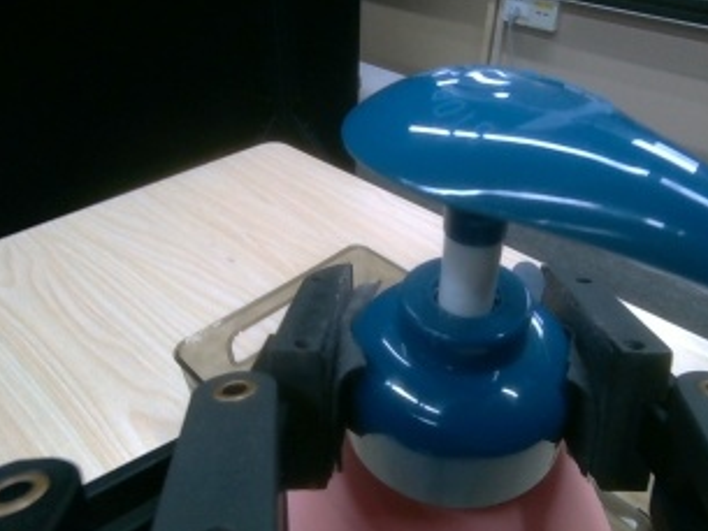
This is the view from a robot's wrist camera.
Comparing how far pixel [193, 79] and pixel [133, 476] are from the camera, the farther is pixel [193, 79].
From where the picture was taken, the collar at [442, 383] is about 0.071 meters away.
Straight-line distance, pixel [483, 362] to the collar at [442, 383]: 0.007 meters.
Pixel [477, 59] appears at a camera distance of 1.624 meters.
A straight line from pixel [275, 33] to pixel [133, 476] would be 1.399 meters long.
